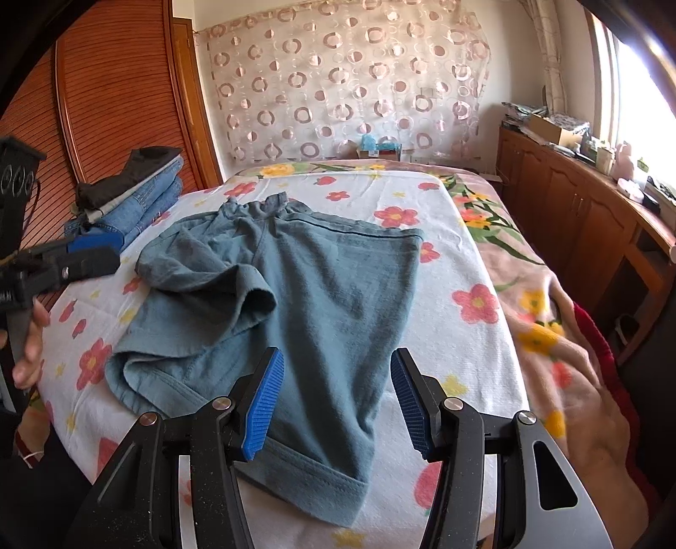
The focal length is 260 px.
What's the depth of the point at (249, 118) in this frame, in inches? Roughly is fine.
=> 71
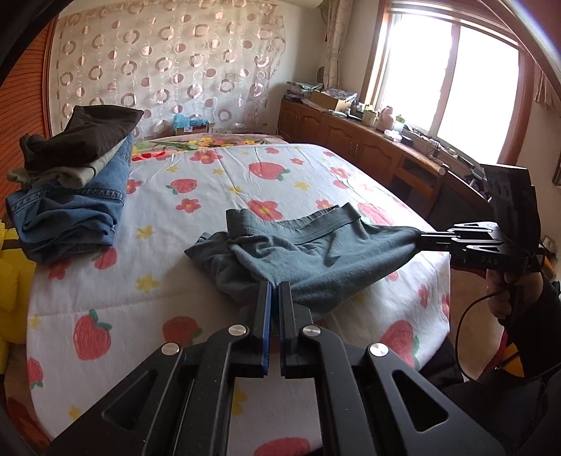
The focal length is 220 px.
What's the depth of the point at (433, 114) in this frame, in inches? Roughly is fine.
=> 47
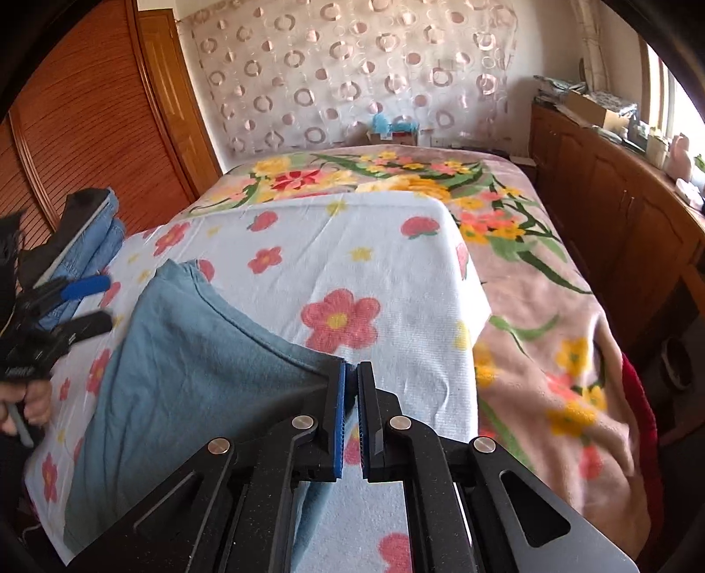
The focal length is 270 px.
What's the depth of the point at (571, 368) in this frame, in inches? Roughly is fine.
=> 13
